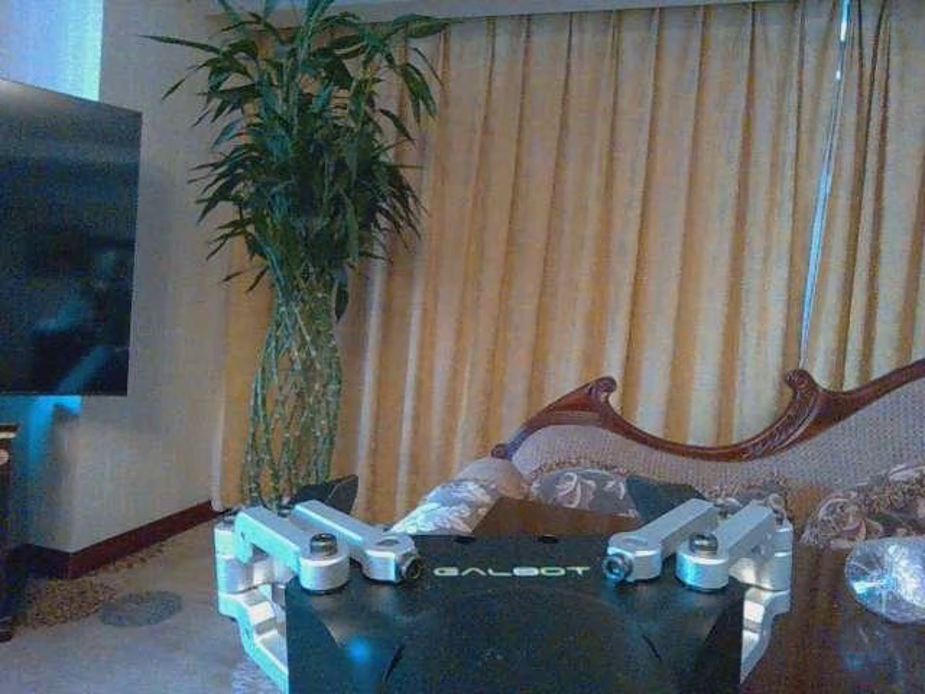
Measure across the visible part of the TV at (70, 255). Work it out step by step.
Actual span ≈ 92.9 cm
Endpoints: (70, 97), (70, 393)
Apparent span = 393 - 97 = 296 px
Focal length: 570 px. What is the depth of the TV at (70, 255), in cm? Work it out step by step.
Distance = focal length × actual span / apparent span = 570 × 92.9 / 296 = 178.9 cm
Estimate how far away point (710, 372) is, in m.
2.227
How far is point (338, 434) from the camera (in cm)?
258.7
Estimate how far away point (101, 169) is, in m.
1.821
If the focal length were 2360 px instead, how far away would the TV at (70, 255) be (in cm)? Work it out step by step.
Distance = focal length × actual span / apparent span = 2360 × 92.9 / 296 = 740.7 cm
